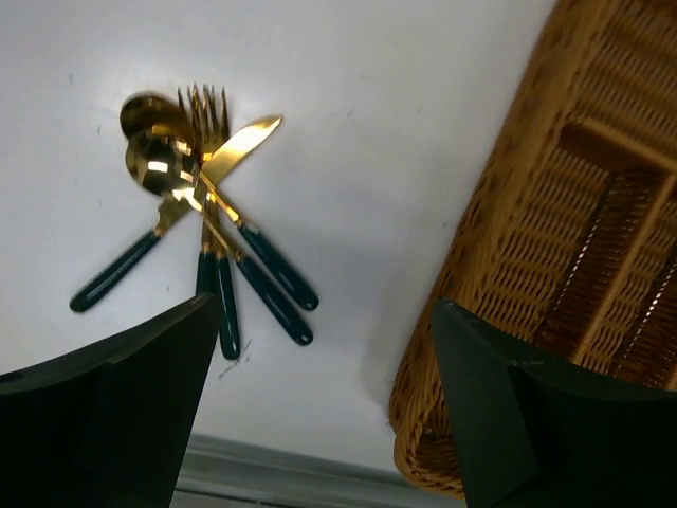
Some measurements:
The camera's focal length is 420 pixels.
Input: Where should a robot be, right or left of the knife at [222, 161], to pull it away from the side edge of the picture it's nearest?
Output: right
Input: Panning which way, right or left, would carry the knife at [222, 161] out of view before it ever reaches the centre?
Output: right
